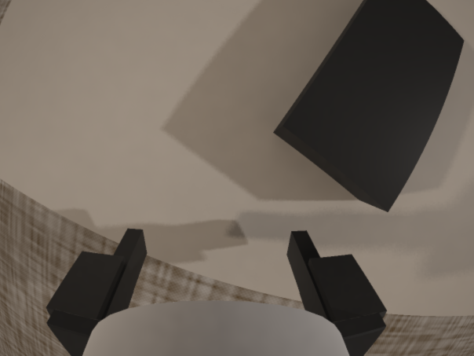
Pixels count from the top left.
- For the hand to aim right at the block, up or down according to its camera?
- Camera frame says up.
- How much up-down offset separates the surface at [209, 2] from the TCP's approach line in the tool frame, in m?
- The surface at [209, 2] is 0.107 meters up.
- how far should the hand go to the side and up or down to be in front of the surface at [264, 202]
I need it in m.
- The move is 0.022 meters to the right and 0.009 meters up.
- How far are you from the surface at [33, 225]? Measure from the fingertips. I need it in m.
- About 0.128 meters straight-line.
